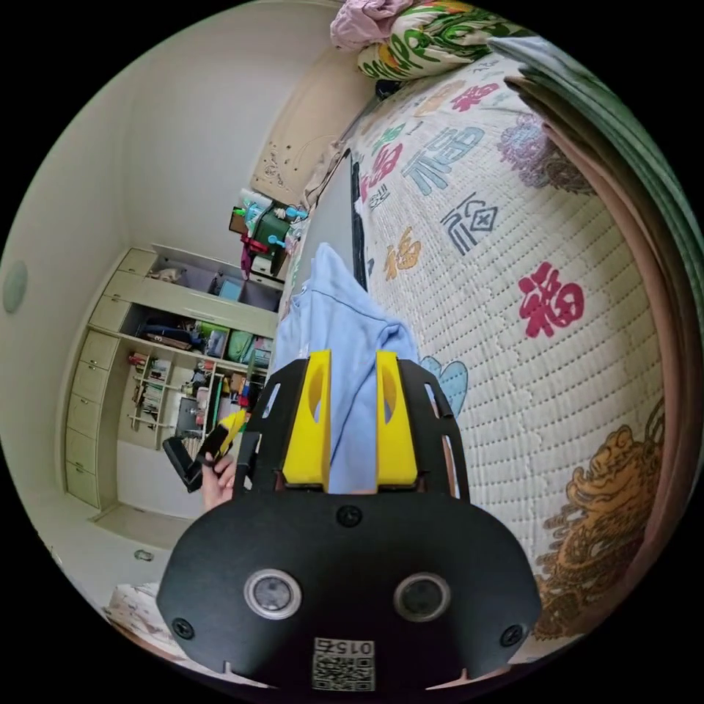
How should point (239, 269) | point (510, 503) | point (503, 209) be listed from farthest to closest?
point (239, 269), point (503, 209), point (510, 503)

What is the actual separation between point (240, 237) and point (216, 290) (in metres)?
1.028

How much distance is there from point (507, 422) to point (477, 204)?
233 millimetres

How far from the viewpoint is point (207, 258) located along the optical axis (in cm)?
237.0

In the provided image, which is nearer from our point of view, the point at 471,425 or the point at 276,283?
the point at 471,425

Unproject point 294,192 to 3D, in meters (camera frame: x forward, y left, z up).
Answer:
(1.710, 0.570, 1.697)

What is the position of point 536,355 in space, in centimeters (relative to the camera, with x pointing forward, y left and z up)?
(11.8, -14.0, 0.1)

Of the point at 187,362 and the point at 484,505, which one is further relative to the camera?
the point at 187,362

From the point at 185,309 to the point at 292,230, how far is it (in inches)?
77.11

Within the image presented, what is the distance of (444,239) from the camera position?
0.708ft

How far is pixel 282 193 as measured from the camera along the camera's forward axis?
5.653 feet

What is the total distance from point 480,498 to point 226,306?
3288 millimetres

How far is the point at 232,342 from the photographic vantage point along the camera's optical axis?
2.670m

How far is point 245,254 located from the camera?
209.2 cm

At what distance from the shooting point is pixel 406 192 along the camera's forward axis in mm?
295

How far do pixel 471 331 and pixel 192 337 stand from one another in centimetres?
315.6

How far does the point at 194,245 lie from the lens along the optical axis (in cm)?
220.6

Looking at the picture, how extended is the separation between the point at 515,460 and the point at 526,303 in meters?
0.122

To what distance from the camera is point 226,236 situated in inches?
86.71

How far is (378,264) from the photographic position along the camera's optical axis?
328 millimetres

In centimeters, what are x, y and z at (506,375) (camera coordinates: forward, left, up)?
(13.7, -12.4, -1.5)

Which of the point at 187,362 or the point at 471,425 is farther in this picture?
the point at 187,362

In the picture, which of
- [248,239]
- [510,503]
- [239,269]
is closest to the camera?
[510,503]
